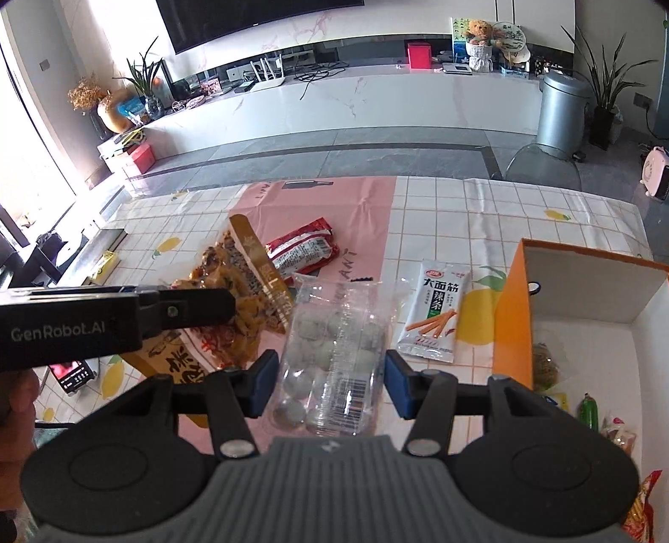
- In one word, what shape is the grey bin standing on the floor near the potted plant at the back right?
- Cylindrical
- Can you tell me which is farther away, the spot at (x=289, y=386) or the spot at (x=435, y=132)?
- The spot at (x=435, y=132)
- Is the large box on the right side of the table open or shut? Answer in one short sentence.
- The box is open.
- Which is farther away in this picture, the spot at (x=465, y=231) or the spot at (x=353, y=400)?
- The spot at (x=465, y=231)
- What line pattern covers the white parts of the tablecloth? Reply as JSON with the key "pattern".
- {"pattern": "grid"}
- Let me know the depth of the orange box at (x=512, y=318). Round it.
- 25 centimetres
